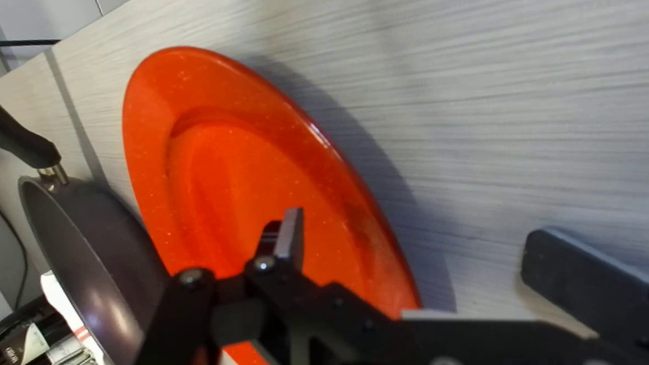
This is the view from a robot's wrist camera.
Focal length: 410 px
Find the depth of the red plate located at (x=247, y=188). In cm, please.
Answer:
around 25.2 cm
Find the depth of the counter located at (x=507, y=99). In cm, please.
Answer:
around 12.8 cm
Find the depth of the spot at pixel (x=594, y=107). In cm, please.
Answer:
around 11.3 cm
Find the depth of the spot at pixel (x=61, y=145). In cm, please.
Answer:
around 50.3 cm
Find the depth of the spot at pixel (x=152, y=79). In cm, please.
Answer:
around 23.3 cm
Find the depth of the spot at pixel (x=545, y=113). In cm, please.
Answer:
around 12.3 cm
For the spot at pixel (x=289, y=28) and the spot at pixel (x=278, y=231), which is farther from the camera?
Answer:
the spot at pixel (x=289, y=28)
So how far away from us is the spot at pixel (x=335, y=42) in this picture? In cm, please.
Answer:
around 16.4 cm
